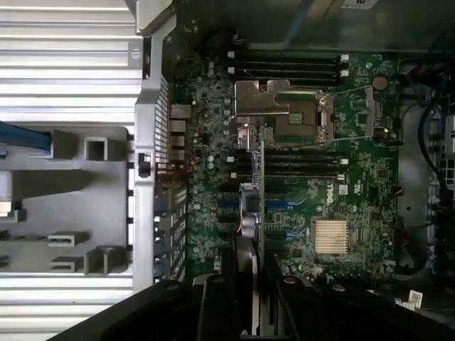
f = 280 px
<question>Find the distance between the processor socket and the camera. Answer in a sentence.</question>
<answer>The depth is 37.0cm.</answer>
<question>Find the distance between the green motherboard and the camera. Answer in a sentence.</question>
<answer>The depth is 37.3cm.</answer>
<question>Find the distance between the small finned heat sink and the camera. Answer in a sentence.</question>
<answer>The depth is 37.1cm.</answer>
<question>Teleop here, how wide is the small finned heat sink so I can set the jaws? Answer in a sentence.</question>
<answer>I'd estimate 4.4cm.</answer>
<question>Distance, the small finned heat sink @ (x=330, y=236) to the green motherboard @ (x=356, y=178)? Answer in a sentence.</question>
<answer>I get 8.4cm.</answer>
